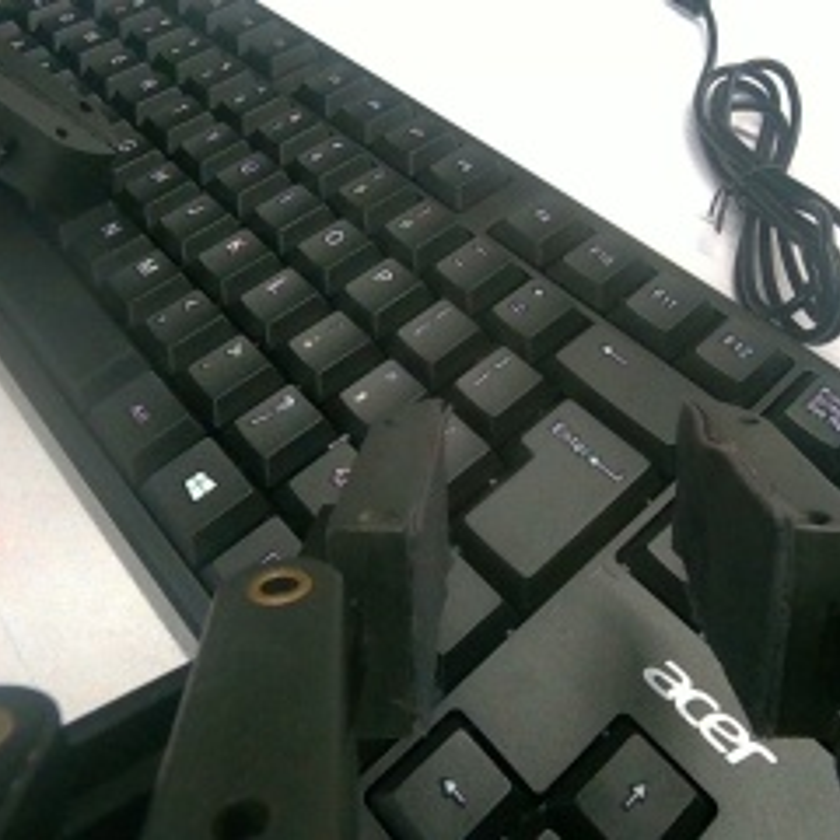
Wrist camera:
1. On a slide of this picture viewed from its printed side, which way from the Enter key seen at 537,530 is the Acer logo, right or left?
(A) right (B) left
A
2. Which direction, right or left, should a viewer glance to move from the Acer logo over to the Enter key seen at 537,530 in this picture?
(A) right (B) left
B
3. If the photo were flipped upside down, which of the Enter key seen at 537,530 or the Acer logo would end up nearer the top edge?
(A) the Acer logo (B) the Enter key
A
